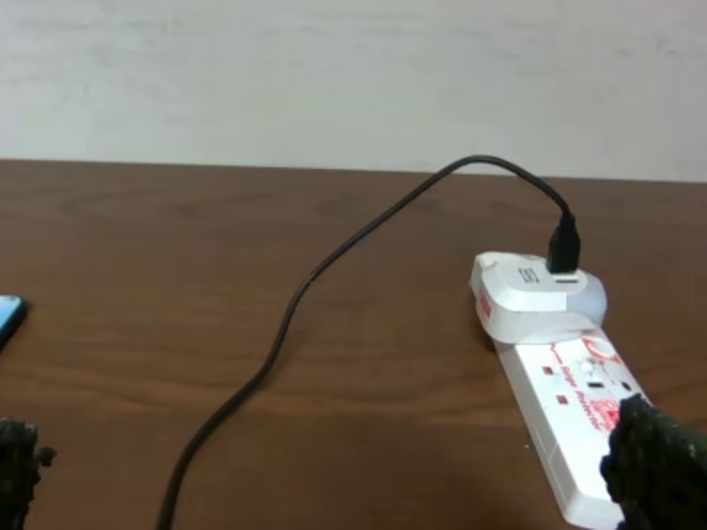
the spot at column 166, row 351 depth (cm): 36
depth to the spot at column 563, row 525 (cm): 28
range to the spot at column 688, row 438 (cm): 8
estimated 3D distance, the spot at column 166, row 351 to the spot at column 688, row 438 (cm): 32
range to the spot at column 41, row 239 (cm): 46
depth reading for the spot at column 273, row 201 (cm): 54
